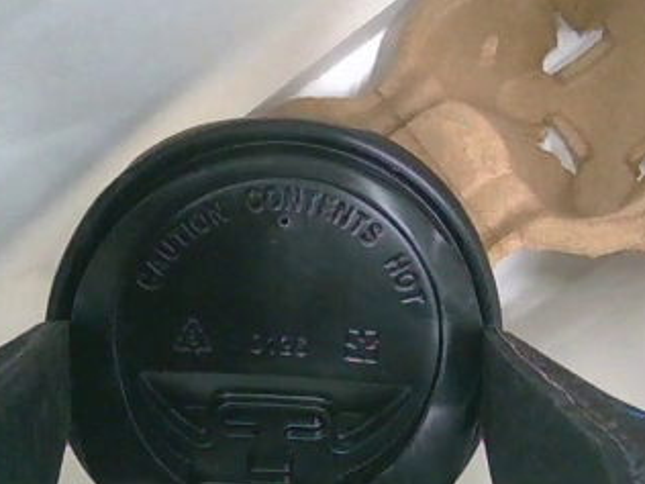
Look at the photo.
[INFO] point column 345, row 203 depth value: 14.1cm.
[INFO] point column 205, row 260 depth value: 14.3cm.
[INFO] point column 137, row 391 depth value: 14.4cm.
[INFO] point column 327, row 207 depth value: 14.1cm.
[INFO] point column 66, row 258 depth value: 14.3cm.
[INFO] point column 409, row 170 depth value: 14.5cm.
